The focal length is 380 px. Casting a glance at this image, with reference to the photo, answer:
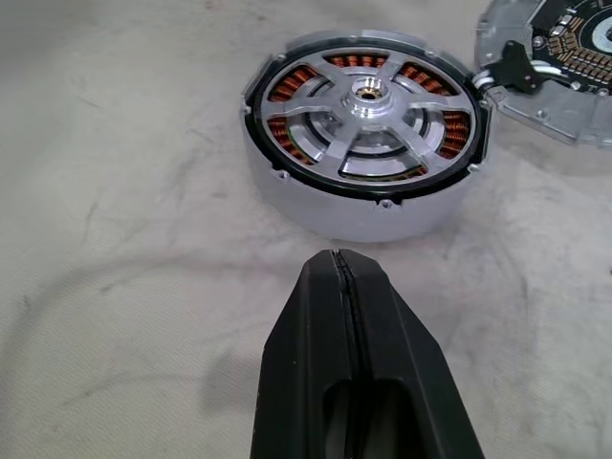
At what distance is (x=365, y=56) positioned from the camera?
163mm

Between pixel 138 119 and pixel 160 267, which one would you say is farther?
pixel 138 119

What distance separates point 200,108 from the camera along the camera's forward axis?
0.18 metres

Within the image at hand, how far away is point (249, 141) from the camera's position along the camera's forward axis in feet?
0.45

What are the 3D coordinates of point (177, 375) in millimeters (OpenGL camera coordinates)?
(-40, -47, -122)

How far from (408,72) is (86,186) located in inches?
5.67

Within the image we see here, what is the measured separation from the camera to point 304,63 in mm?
159

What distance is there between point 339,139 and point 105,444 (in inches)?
4.87

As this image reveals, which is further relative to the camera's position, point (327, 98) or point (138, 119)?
point (138, 119)

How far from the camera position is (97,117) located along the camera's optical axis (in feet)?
0.60

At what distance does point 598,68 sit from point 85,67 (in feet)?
0.78

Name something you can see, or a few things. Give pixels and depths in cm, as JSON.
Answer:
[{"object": "round metal motor housing", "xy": [354, 205], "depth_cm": 12.8}, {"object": "small silver spoked rotor", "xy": [368, 111], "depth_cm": 13.9}]

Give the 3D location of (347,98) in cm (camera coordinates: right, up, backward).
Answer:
(1.7, 5.0, -14.2)

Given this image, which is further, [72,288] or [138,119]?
[138,119]

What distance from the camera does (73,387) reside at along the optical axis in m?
0.12

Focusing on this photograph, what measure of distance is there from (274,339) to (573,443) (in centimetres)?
10.8

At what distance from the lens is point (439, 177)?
0.427ft

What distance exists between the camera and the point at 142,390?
0.12 m
